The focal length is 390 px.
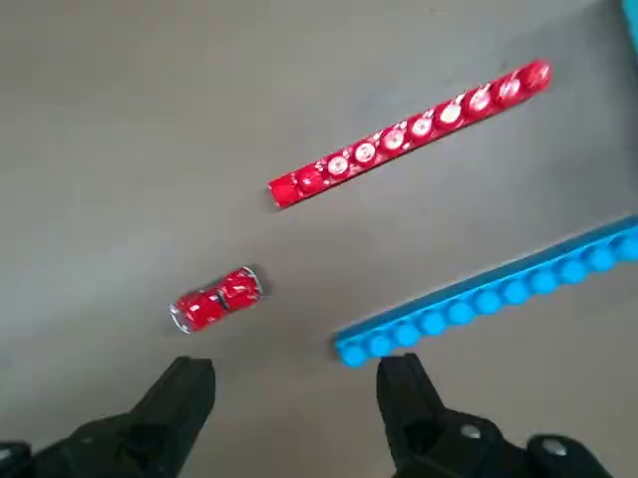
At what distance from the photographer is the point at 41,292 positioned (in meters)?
0.490

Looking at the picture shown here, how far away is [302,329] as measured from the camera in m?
0.482

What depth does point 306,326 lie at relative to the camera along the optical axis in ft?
1.578

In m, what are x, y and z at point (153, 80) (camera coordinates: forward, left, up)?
(0.446, 0.197, 0.190)

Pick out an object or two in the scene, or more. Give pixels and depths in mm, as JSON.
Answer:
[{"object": "toy car", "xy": [216, 297], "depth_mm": 444}, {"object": "red block bar", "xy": [408, 134], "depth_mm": 400}, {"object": "blue block bar", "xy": [487, 297], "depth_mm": 416}]

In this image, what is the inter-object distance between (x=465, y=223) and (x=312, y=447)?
348mm

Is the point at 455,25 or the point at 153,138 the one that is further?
the point at 153,138

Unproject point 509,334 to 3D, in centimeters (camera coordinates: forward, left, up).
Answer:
(47.0, -23.0, -11.2)

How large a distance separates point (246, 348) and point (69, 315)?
23.4 cm

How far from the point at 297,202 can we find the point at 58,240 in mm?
306

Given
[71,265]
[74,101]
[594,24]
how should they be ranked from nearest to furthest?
[594,24] → [74,101] → [71,265]

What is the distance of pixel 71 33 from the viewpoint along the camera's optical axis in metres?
0.442

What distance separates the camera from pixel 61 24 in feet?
1.448

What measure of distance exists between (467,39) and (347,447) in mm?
517

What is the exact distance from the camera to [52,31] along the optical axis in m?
0.443

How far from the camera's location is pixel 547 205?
1.464ft

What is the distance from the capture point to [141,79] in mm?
446

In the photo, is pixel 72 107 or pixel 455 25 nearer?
pixel 455 25
